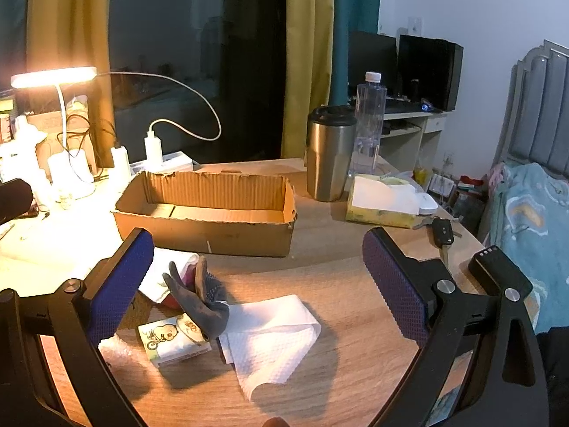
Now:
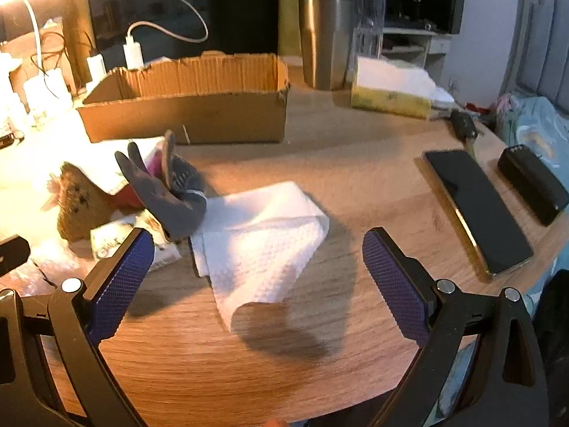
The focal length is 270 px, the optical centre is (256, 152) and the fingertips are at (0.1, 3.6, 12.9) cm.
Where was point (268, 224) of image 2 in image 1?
[276, 329]
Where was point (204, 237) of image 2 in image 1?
[228, 336]
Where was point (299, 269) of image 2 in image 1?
[298, 361]
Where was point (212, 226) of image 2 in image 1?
[234, 328]
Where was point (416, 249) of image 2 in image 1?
[386, 346]
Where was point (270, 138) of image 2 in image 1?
[278, 254]
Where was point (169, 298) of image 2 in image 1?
[203, 377]
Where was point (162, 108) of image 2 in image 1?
[191, 227]
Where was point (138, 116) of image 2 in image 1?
[169, 229]
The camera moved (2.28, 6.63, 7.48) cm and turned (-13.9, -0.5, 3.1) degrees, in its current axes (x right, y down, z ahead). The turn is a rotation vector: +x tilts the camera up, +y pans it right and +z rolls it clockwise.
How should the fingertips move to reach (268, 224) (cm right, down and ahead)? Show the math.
Match in image 1: (276, 329)
Lens distortion: too large to triangulate
Depth by eye ~ 20.2 cm
Right of the camera = (x - centre x) * depth / focal length = (268 - 256) * 20.2 / 270 = 0.9 cm
Down from the camera = (y - centre y) * depth / focal length = (224 - 152) * 20.2 / 270 = 5.4 cm
From the fingertips = (right, down, depth) - fingertips = (0.9, 5.4, 20.2) - (0.1, 3.6, 12.9) = (0.8, 1.8, 7.3) cm
If I closed now, would that point be between the fingertips? no
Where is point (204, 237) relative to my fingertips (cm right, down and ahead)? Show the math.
Match in image 1: (228, 336)
Lens distortion: significant, but it mostly cancels in the depth
Without the rotation = (228, 336) rotated by (13.9, 0.5, -3.1) degrees = (241, 253)
Shift in x = 241 - 204 = 37 px
Pixels from centre = 241 - 256 = -15 px
Depth = (focal length * move right - pixels from centre * move ahead) / shift = (270 * 2.28 - (-15) * 7.48) / 37 = (615.6 - (-112.2)) / 37 = 727.8 / 37 = 19.7 cm
Right of the camera ~ -4.0 cm
Down from the camera ~ 6.5 cm
From the fingertips = (right, down, depth) - fingertips = (-4.0, 6.5, 19.7) - (0.1, 3.6, 12.9) = (-4.1, 2.9, 6.8) cm
If I closed now, would that point be between the fingertips? no
